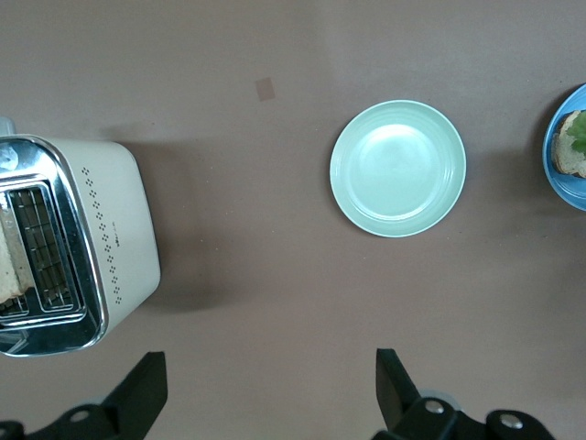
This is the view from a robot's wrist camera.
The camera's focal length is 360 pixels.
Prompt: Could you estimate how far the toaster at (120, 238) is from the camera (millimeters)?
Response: 446 millimeters

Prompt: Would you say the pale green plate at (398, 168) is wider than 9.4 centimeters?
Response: yes

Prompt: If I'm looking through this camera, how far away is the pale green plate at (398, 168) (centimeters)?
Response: 53.2 centimeters

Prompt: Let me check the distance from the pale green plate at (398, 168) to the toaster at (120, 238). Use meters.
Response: 0.399 meters

